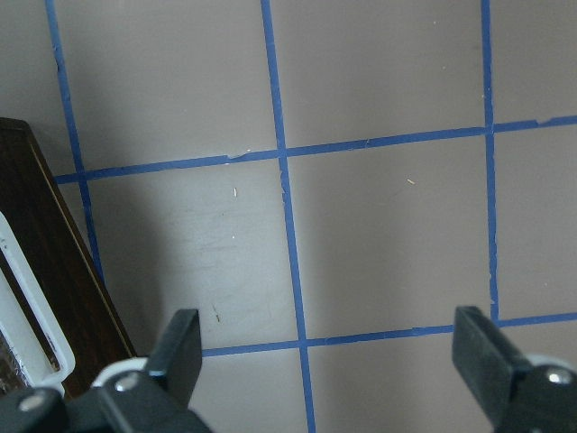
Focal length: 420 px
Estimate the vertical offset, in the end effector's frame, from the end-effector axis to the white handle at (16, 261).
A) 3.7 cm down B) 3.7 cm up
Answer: A
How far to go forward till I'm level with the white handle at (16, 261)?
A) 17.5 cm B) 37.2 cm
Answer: A
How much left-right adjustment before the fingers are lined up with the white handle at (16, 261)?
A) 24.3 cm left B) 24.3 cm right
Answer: A
